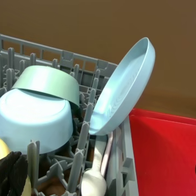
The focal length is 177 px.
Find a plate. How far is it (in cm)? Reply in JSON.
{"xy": [122, 84], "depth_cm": 35.7}
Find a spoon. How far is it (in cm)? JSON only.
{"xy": [95, 177], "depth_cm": 21.9}
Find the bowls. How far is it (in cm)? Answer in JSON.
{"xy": [35, 117], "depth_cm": 22.6}
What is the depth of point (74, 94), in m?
0.302
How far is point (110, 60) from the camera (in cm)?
59.3
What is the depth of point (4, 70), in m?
0.426
